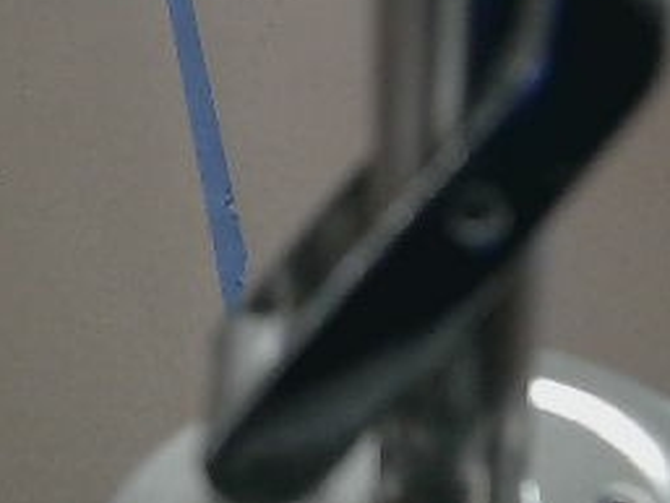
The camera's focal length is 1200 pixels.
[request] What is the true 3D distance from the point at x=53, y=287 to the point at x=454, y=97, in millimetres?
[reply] 266 millimetres
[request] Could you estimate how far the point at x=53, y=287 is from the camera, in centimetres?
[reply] 36.6 centimetres
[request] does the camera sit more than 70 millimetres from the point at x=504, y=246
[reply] Yes
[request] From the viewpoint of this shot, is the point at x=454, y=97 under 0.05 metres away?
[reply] No
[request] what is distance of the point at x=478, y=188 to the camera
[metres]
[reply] 0.120 metres
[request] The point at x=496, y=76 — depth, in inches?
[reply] 4.6 inches
